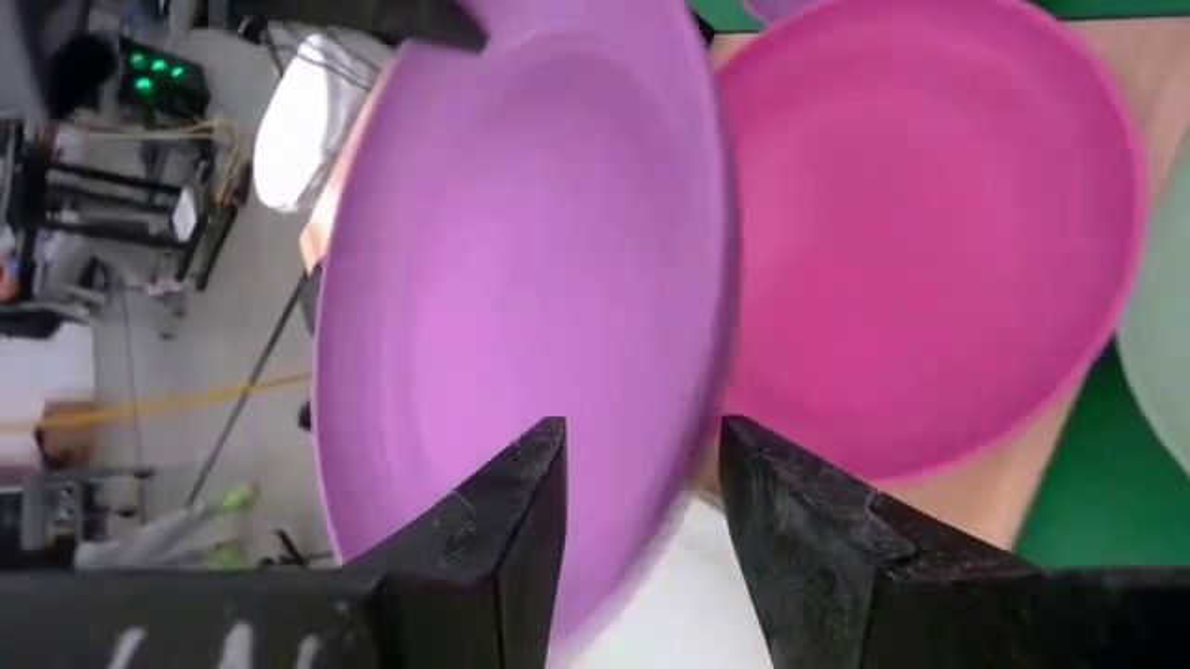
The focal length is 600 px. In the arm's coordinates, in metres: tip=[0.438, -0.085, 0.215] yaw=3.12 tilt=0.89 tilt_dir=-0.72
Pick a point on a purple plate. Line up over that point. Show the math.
Purple plate: pixel (517, 127)
Going straight down, the gripper lands at: (909, 446)
Offset right in the picture ≈ -0.071 m
Offset up in the picture ≈ 0.099 m
Picture right, in the arm's axes = (cos(yaw), sin(yaw)) = (cos(3.12), sin(3.12)) = (-1.000, 0.022)
Picture up, in the arm's axes = (-sin(yaw), cos(yaw)) = (-0.022, -1.000)
Move = offset right × picture right + offset up × picture up = -0.071 × (-1.000, 0.022) + 0.099 × (-0.022, -1.000) = (0.069, -0.101) m
Target = tip + move = (0.438, -0.085) + (0.069, -0.101) = (0.507, -0.186) m
Distance to move = √(0.069² + (-0.101)²) = 0.122 m
Lined up already (within 0.02 m)? 0.122 ≥ 0.02, so no
